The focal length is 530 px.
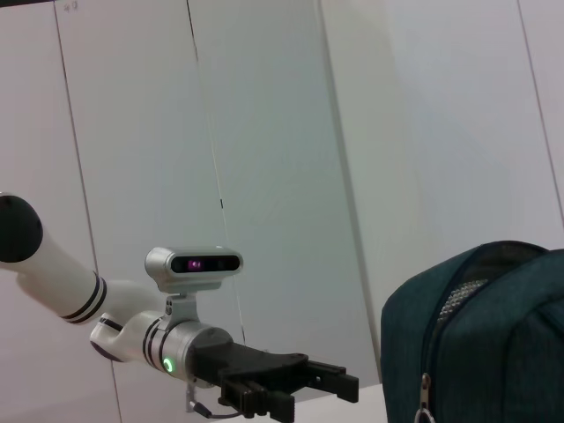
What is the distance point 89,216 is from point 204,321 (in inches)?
17.25

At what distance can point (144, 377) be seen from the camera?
1494 millimetres

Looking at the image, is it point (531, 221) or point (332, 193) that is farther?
point (332, 193)

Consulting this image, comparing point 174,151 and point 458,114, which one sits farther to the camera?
point 174,151

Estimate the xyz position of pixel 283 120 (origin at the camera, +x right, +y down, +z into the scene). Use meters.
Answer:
(-0.013, -0.262, 1.505)

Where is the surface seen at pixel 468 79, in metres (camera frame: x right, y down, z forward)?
(0.288, -0.213, 0.858)

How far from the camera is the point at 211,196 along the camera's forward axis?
1508mm

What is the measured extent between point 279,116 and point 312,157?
0.148 meters

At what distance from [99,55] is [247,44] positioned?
41.9cm

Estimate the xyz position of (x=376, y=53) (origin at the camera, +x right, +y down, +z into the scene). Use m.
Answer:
(0.195, -0.352, 1.180)

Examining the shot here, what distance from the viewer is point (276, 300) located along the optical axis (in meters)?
1.498

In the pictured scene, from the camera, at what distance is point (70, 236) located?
150.8cm

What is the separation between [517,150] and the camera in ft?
2.535

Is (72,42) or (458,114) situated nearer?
(458,114)

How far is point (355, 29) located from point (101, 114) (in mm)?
745

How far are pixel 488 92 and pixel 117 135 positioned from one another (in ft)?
3.454

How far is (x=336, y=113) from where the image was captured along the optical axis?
1482 mm

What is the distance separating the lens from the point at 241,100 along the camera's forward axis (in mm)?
1511

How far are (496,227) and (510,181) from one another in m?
0.087

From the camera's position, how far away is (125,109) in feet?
4.977

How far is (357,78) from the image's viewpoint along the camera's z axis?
1306 millimetres
